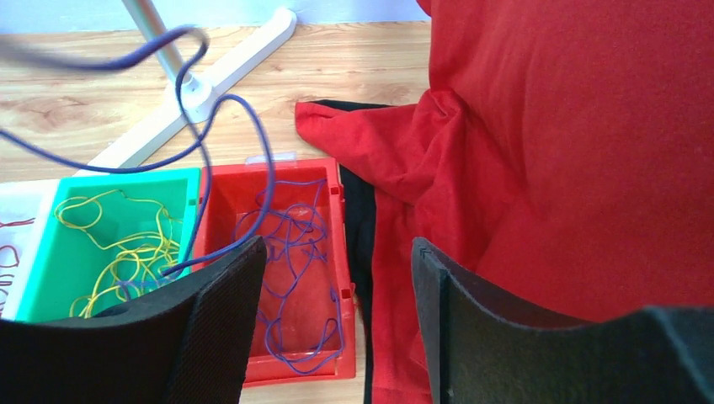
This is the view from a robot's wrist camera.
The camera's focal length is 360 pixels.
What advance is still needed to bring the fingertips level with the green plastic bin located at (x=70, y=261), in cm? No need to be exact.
7
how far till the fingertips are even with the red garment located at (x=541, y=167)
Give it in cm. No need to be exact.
9
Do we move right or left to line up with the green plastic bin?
left
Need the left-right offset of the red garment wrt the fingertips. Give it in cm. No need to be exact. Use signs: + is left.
-13
